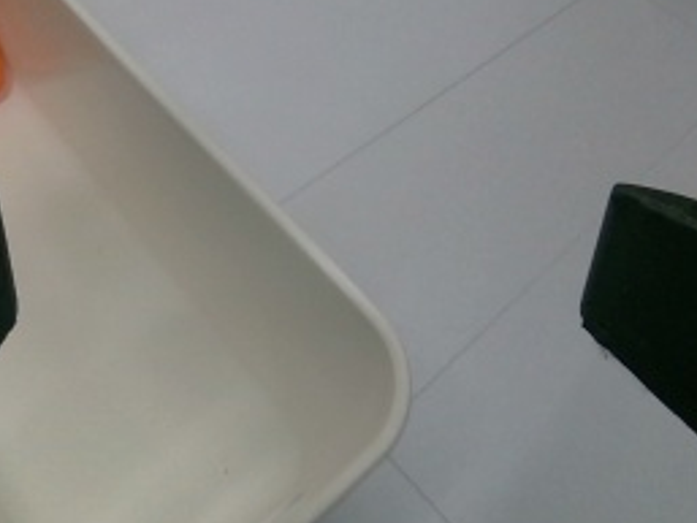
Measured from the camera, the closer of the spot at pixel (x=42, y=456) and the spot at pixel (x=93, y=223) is the spot at pixel (x=42, y=456).
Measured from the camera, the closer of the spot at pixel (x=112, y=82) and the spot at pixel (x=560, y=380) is the spot at pixel (x=112, y=82).
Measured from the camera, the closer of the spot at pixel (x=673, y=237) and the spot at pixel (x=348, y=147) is the spot at pixel (x=673, y=237).
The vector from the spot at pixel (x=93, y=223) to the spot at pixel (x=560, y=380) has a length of 188 mm.
